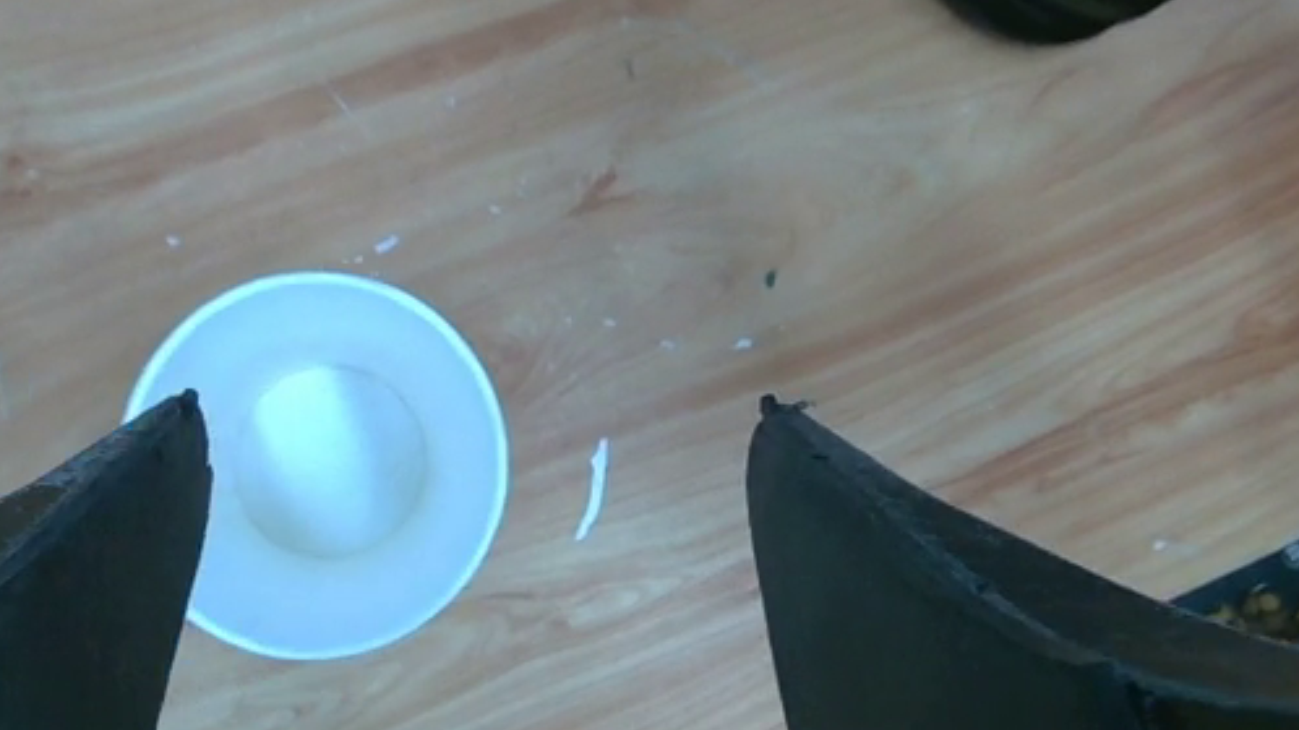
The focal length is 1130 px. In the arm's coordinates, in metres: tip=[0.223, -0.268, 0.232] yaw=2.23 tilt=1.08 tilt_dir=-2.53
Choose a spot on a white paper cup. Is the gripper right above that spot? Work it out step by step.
White paper cup: pixel (356, 421)
Going straight down, the gripper lands at: (415, 471)
Error right in the picture: about -0.019 m
Error up in the picture: about 0.016 m
Picture right, in the arm's axes = (cos(yaw), sin(yaw)) = (cos(2.23), sin(2.23)) = (-0.612, 0.790)
Picture up, in the arm's axes = (-sin(yaw), cos(yaw)) = (-0.790, -0.612)
Move = error right * picture right + error up * picture up = -0.019 * (-0.612, 0.790) + 0.016 * (-0.790, -0.612) = (-0.001, -0.025) m
New position = tip + move = (0.223, -0.268) + (-0.001, -0.025) = (0.222, -0.293) m
Length of the move = sqrt((-0.001)^2 + (-0.025)^2) = 0.025 m
Lined up (within 0.02 m)? 0.025 >= 0.02, so no
